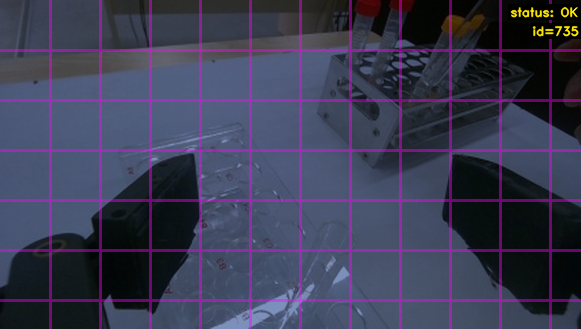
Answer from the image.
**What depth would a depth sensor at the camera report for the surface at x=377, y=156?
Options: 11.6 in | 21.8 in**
11.6 in

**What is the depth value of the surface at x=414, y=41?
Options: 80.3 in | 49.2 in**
49.2 in

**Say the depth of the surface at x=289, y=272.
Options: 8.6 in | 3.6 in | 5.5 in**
5.5 in

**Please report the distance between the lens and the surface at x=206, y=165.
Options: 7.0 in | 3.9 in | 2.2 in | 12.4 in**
7.0 in

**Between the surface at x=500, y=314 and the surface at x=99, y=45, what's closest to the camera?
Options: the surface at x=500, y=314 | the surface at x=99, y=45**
the surface at x=500, y=314

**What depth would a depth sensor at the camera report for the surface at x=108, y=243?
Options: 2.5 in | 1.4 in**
2.5 in

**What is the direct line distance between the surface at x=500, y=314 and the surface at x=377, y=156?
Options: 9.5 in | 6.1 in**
6.1 in

